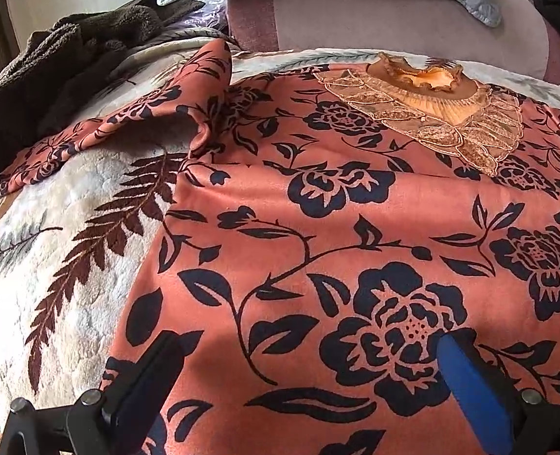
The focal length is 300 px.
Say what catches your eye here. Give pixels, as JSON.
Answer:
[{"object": "leaf-patterned plush blanket", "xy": [42, 253]}]

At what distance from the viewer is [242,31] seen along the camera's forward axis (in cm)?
50.4

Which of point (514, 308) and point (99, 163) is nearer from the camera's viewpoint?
point (514, 308)

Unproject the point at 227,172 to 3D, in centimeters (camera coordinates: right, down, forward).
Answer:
(-3.4, -3.6, 19.1)

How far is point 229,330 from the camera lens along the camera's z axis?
0.127 meters

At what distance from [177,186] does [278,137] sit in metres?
0.094

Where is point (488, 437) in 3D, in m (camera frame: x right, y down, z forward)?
(0.058, 0.059, 0.053)

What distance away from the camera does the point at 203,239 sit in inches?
6.38

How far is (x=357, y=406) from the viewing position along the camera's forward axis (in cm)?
10.1

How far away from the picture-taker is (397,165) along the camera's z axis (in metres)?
0.211

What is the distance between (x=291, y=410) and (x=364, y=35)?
595mm

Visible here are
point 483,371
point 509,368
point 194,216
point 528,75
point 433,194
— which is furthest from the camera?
point 528,75

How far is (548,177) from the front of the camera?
0.627ft

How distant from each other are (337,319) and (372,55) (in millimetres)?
443

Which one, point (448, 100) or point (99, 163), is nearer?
point (99, 163)

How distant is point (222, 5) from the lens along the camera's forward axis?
1.704 feet

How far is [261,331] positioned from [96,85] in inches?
20.53

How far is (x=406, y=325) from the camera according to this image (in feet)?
0.399
